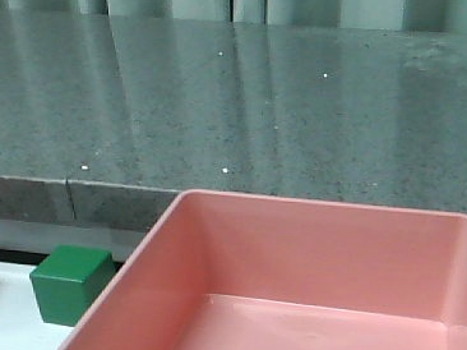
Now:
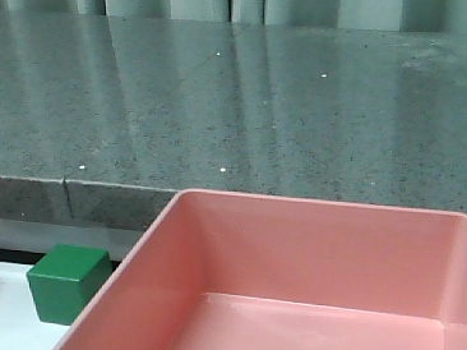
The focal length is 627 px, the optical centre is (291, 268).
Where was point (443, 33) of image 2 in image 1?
[445, 33]
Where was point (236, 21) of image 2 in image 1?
[238, 20]
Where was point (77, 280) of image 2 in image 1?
[80, 281]
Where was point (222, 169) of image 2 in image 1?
[224, 169]
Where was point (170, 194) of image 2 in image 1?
[173, 195]
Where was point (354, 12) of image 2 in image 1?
[355, 11]
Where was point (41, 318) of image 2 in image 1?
[44, 319]
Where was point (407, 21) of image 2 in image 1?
[409, 21]
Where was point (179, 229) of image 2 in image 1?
[182, 230]
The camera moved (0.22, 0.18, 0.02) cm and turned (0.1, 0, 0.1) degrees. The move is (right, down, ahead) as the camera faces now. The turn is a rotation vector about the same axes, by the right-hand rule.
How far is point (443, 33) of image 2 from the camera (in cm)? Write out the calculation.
Same point in image 1: (445, 33)
Lens distortion: small
Corrected for the turn = (445, 33) rotated by (-0.1, 0, -0.1) degrees = (444, 34)
Disparity in x = 444 − 443 = 1 px, too small to triangulate
Depth by eye ≈ 102.0 cm
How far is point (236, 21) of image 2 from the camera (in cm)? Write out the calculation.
Same point in image 1: (238, 20)
Lens distortion: small
Corrected for the turn = (238, 20) rotated by (-0.1, 0, -0.1) degrees = (238, 21)
Disparity in x = 238 − 236 = 2 px, too small to triangulate
Depth by eye ≈ 105.1 cm
